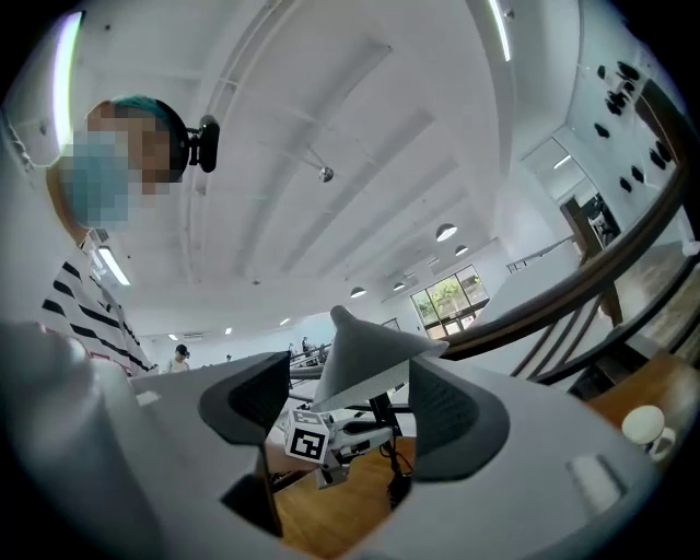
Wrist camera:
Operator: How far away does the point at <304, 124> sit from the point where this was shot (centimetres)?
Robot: The point at <304, 124> appears at a camera distance of 184.0 cm.
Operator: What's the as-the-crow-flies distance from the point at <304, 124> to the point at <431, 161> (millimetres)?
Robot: In the real scene, the point at <304, 124> and the point at <431, 161> are separated by 2822 mm, point to point.
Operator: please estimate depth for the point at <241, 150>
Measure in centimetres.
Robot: The point at <241, 150> lies at roughly 181.6 cm from the camera.
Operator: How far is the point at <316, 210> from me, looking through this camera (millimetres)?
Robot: The depth of the point at <316, 210> is 3529 mm.
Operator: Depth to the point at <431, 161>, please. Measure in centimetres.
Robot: The point at <431, 161> lies at roughly 304.3 cm from the camera.
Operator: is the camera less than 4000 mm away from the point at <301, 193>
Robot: Yes.
